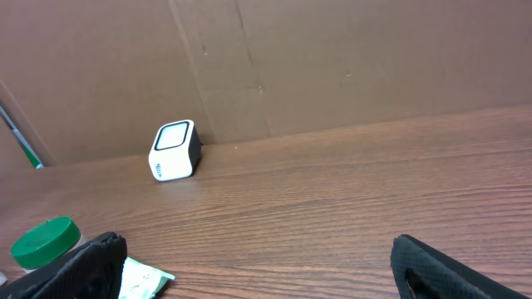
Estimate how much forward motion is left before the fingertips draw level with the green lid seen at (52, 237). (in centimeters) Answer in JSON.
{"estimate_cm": 17.4}
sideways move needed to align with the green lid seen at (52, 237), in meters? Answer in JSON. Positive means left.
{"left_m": 0.255}
